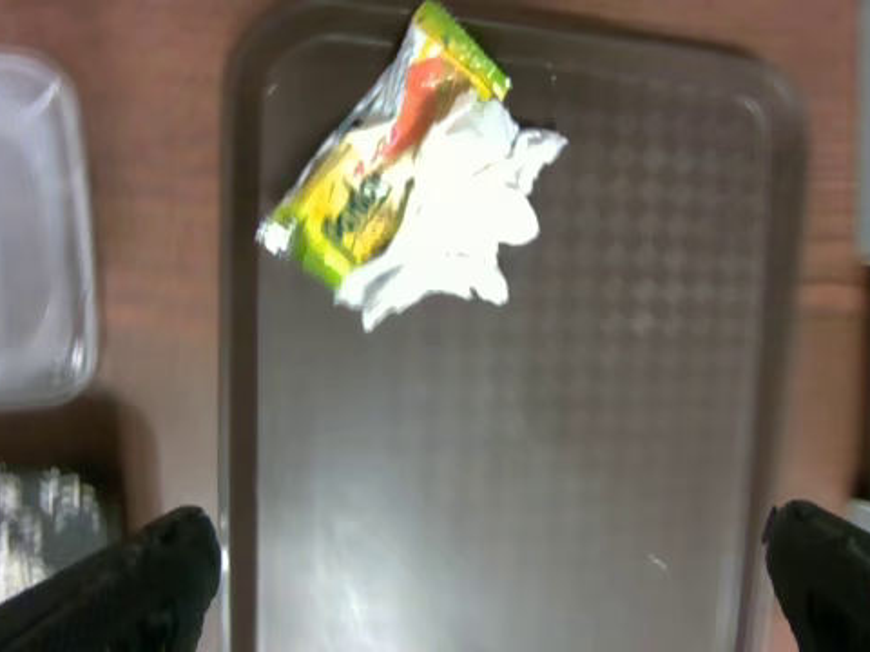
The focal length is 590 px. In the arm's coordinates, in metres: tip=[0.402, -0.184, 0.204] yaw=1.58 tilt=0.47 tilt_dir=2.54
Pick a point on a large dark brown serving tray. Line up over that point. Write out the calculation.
Large dark brown serving tray: at (497, 469)
Where the gripper would land: (371, 365)
Offset right in the picture: about 0.063 m
Offset up in the picture: about -0.056 m
Picture right, in the arm's axes = (cos(yaw), sin(yaw)) = (cos(1.58), sin(1.58)) = (-0.009, 1.000)
Picture up, in the arm's axes = (-sin(yaw), cos(yaw)) = (-1.000, -0.009)
Move = offset right * picture right + offset up * picture up = 0.063 * (-0.009, 1.000) + (-0.056) * (-1.000, -0.009) = (0.055, 0.064) m
New position = tip + move = (0.402, -0.184) + (0.055, 0.064) = (0.457, -0.120) m
Distance to move = sqrt(0.055^2 + 0.064^2) = 0.084 m
Lined up already (within 0.02 m)? 0.084 >= 0.02, so no
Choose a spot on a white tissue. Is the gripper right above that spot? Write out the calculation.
White tissue: at (481, 156)
Where the gripper would land: (371, 365)
Offset right in the picture: about 0.044 m
Offset up in the picture: about 0.095 m
Picture right, in the arm's axes = (cos(yaw), sin(yaw)) = (cos(1.58), sin(1.58)) = (-0.009, 1.000)
Picture up, in the arm's axes = (-sin(yaw), cos(yaw)) = (-1.000, -0.009)
Move = offset right * picture right + offset up * picture up = 0.044 * (-0.009, 1.000) + 0.095 * (-1.000, -0.009) = (-0.095, 0.043) m
New position = tip + move = (0.402, -0.184) + (-0.095, 0.043) = (0.307, -0.141) m
Distance to move = sqrt((-0.095)^2 + 0.043^2) = 0.104 m
Lined up (within 0.02 m)? 0.104 >= 0.02, so no
